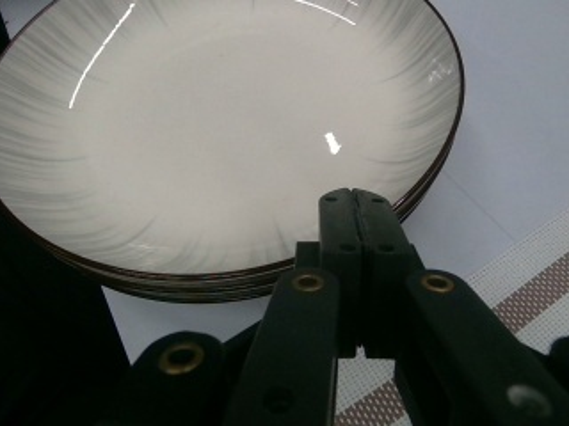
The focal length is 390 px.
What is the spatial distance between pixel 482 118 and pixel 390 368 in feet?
0.438

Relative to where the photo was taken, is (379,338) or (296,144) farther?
(296,144)

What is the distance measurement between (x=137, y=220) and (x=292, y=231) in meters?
0.066

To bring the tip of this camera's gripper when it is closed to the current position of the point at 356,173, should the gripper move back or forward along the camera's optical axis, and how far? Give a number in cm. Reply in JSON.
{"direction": "forward", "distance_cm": 6.1}

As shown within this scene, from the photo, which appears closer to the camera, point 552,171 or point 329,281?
point 329,281

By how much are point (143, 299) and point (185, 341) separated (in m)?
0.099

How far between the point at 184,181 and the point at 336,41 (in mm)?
110

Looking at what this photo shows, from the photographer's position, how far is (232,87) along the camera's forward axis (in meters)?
0.205

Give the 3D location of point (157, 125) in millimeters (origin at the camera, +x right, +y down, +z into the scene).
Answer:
(-62, -44, 198)

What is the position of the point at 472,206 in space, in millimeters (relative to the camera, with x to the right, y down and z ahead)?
(82, -3, 163)

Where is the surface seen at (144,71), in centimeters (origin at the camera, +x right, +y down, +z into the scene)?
(-7.4, -7.6, 21.3)

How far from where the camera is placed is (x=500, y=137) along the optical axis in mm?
180

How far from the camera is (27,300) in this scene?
253 millimetres

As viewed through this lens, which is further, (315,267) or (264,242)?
(264,242)

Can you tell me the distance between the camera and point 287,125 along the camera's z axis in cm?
19.0

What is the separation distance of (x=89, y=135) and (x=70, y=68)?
0.041 m

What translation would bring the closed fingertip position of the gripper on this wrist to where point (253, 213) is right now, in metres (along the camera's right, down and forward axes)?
(-0.032, -0.006, 0.058)

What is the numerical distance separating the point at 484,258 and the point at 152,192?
145 mm

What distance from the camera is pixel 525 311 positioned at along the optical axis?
137 mm

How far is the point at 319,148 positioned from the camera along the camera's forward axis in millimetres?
182

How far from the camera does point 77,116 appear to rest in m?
0.198

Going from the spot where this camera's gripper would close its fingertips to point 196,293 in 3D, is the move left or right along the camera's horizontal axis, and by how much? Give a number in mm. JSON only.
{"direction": "left", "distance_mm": 45}

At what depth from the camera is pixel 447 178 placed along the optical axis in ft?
0.563

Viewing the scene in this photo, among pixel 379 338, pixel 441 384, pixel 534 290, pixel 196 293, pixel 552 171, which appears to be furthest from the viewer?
pixel 552 171

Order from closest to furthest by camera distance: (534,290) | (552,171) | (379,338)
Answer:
(379,338) < (534,290) < (552,171)

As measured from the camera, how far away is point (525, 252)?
148 mm

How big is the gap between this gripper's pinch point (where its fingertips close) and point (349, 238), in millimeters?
28
